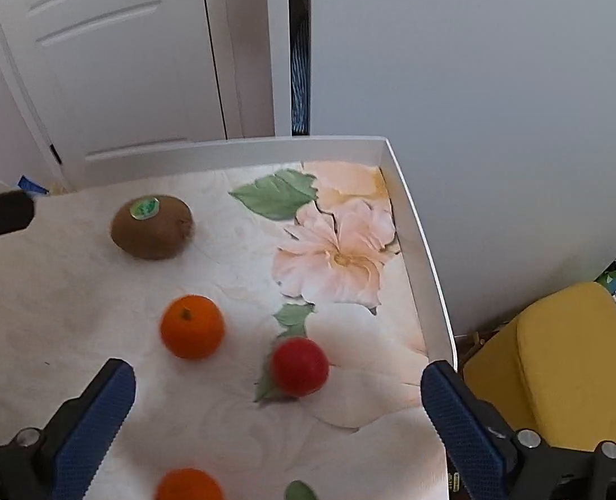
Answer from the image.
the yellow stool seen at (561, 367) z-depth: 19.8 inches.
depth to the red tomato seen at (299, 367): 6.7 inches.
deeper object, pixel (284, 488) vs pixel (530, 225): Pixel (530, 225).
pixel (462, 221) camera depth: 19.4 inches.
